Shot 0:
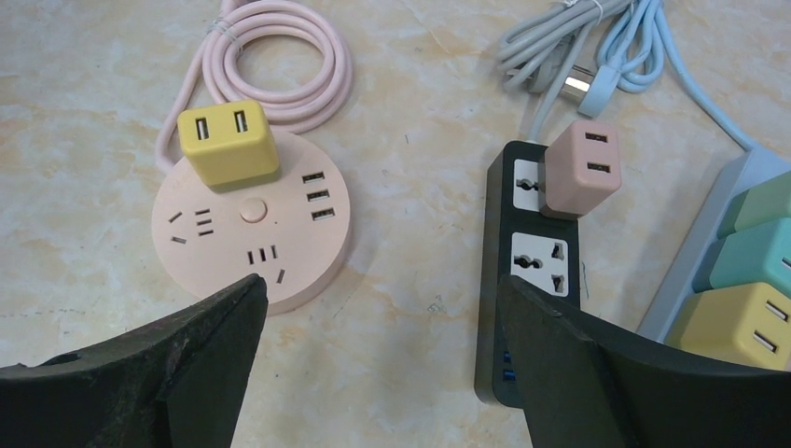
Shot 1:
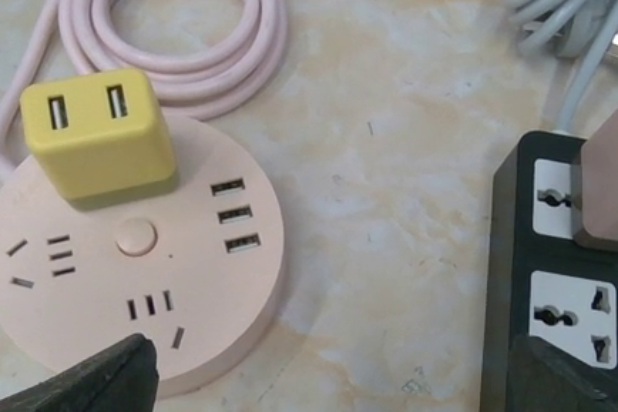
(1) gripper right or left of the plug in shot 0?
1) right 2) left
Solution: 1
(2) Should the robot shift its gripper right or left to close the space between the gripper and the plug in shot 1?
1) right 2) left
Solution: 2
